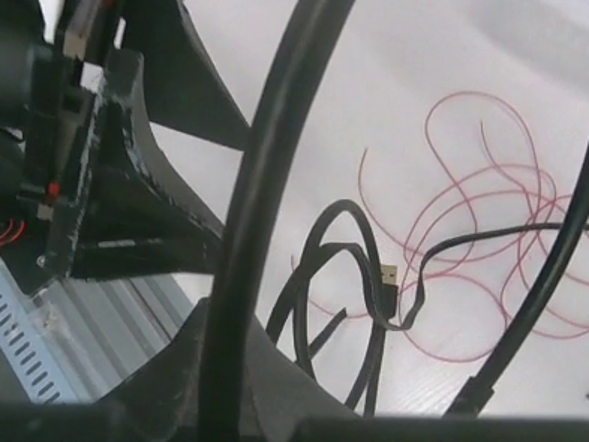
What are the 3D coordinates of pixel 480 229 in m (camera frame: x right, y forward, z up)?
(0.140, 0.465, -0.007)

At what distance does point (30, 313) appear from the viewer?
501mm

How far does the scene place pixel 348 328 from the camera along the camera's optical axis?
1.511 ft

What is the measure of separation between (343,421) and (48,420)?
1.7cm

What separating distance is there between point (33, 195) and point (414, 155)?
1.089 feet

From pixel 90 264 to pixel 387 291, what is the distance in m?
0.282

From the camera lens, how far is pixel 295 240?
19.03 inches

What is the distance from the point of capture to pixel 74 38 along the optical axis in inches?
7.37

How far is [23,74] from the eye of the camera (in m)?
0.199

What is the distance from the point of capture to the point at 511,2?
0.504 meters

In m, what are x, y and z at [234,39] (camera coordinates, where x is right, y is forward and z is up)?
(-0.056, 0.536, 0.165)

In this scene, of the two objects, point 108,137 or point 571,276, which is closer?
point 108,137

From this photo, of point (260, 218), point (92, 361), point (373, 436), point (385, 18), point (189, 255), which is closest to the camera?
point (373, 436)

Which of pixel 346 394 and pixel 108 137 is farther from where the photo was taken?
pixel 346 394

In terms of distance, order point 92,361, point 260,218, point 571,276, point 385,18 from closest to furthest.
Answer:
point 260,218
point 571,276
point 92,361
point 385,18

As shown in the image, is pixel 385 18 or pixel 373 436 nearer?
pixel 373 436

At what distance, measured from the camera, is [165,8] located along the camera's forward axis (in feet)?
0.841

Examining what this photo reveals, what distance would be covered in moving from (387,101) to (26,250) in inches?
13.64

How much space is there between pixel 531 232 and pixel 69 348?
1.268ft

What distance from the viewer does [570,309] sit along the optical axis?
0.442 metres

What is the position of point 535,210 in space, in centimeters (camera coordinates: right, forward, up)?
(18.0, 46.3, 0.7)

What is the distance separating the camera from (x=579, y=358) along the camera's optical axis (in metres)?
0.433

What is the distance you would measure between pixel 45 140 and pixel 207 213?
0.068 m
